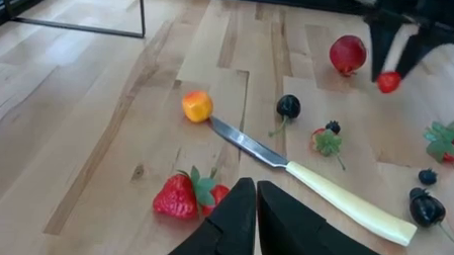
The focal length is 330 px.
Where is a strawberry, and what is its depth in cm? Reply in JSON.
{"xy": [447, 149], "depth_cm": 31.5}
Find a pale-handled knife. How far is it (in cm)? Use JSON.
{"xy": [386, 225], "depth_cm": 24.3}
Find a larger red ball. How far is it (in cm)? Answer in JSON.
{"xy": [348, 53], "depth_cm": 42.5}
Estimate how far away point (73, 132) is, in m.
0.307
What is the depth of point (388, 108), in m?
0.389
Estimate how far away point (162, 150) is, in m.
0.299
